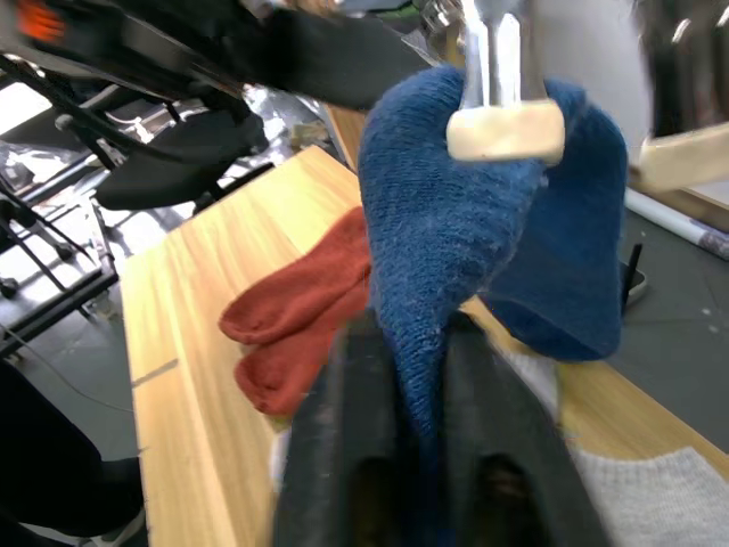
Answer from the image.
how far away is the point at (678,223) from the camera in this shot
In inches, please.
41.8 in.

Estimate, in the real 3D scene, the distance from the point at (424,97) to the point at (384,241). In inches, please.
1.4 in.

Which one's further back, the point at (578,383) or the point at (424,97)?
The point at (578,383).

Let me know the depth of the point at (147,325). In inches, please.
17.0 in.

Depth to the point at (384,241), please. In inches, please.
3.6 in.

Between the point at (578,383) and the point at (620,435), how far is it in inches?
1.4 in.

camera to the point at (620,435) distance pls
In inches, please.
9.3 in.

